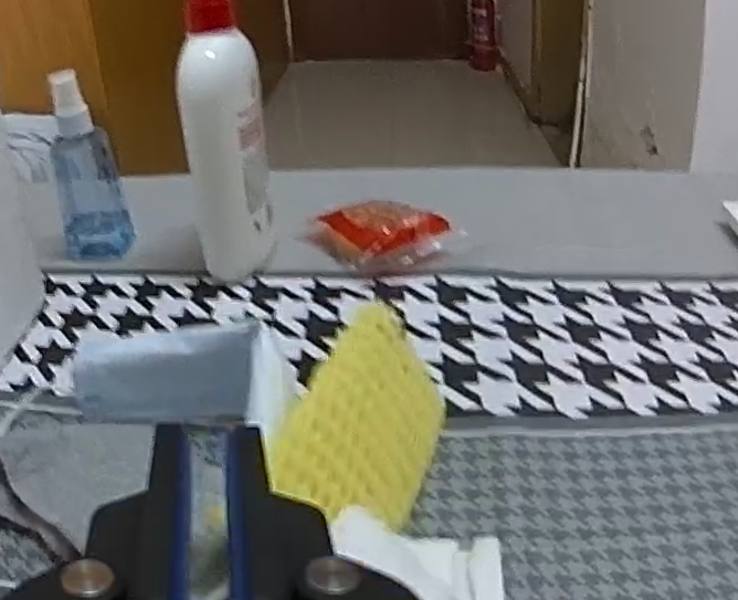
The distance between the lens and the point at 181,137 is 190.2 cm.
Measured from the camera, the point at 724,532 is 24.2 cm away.
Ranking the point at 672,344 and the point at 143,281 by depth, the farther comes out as the point at 143,281.
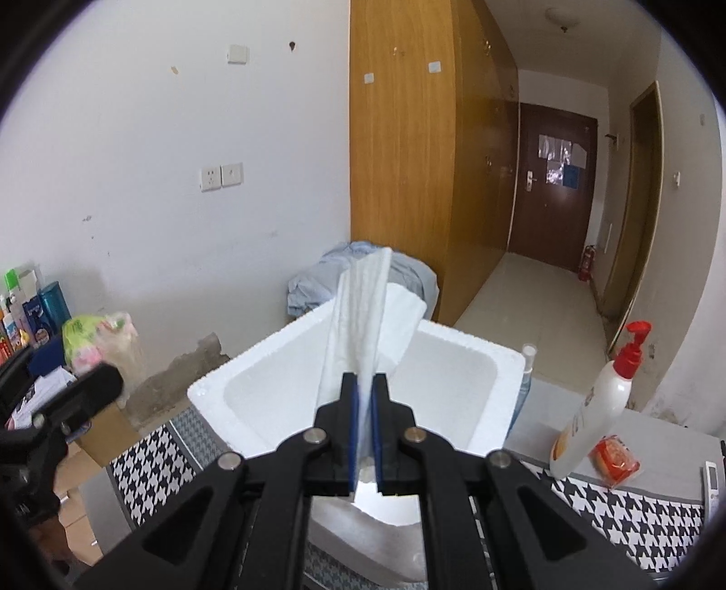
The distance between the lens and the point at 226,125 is 77.0 cm.
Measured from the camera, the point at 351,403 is 9.5 cm away.
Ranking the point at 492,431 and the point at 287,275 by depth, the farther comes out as the point at 287,275.
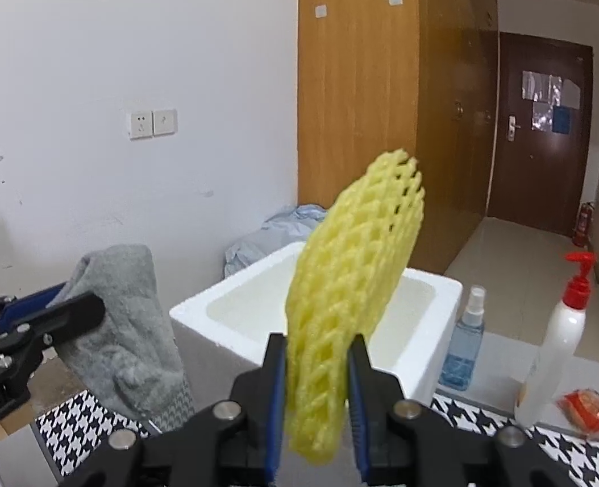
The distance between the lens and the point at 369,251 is 11.5 cm.
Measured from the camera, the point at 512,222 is 327.5 cm away.
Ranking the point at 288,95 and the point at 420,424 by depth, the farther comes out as the point at 288,95.
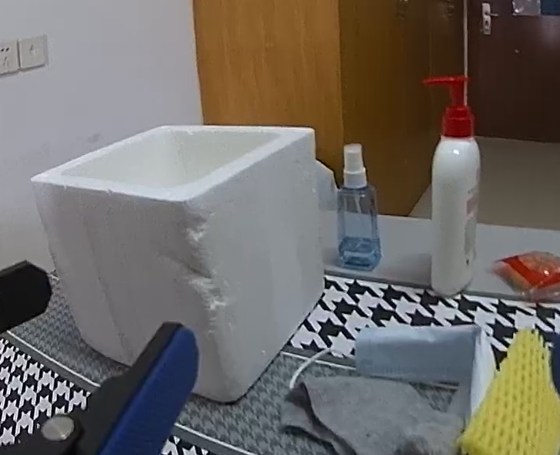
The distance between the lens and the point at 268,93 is 161.4 cm.
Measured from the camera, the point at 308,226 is 40.2 cm away.
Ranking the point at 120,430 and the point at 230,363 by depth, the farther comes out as the point at 230,363.
